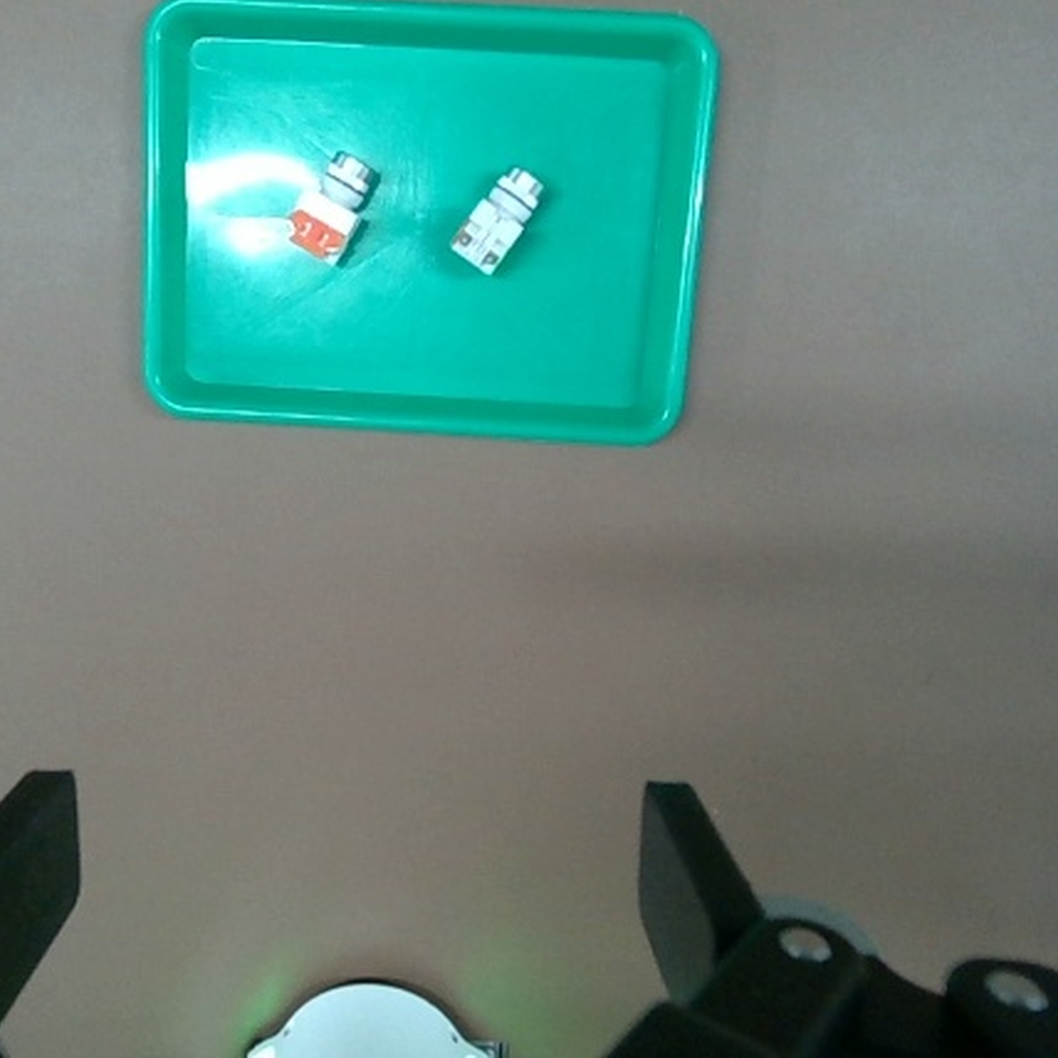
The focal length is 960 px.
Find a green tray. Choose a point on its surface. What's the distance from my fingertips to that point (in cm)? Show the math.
Where the fingertips would meet: at (360, 837), depth ≈ 16.4 cm
Green tray: at (557, 347), depth ≈ 61.6 cm
Ahead = object depth - fingertip depth = 61.6 - 16.4 = 45.2 cm
Right of the fingertips ≈ 9.8 cm
Down from the fingertips ≈ -14.4 cm
Total distance = sqrt(ahead^2 + right^2 + down^2) = sqrt(45.2^2 + 9.8^2 + (-14.4)^2) = 48.4 cm
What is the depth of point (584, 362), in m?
0.617
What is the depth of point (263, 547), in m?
0.648
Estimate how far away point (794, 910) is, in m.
0.687
